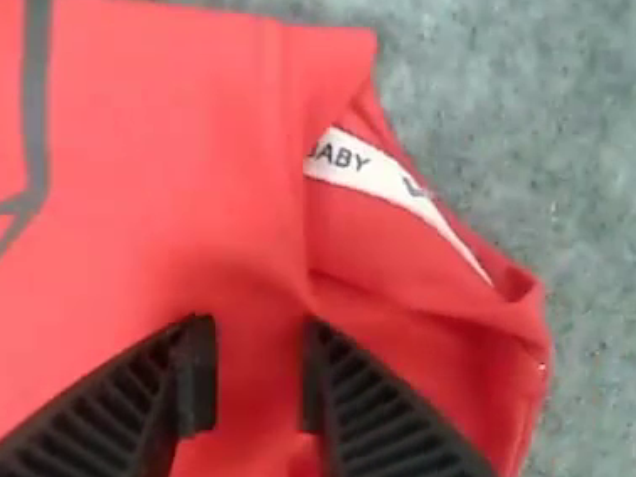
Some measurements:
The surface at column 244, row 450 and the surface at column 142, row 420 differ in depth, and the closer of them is the surface at column 142, row 420.
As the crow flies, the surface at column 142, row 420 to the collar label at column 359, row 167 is 57 millimetres.
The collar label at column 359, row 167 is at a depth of 133 millimetres.
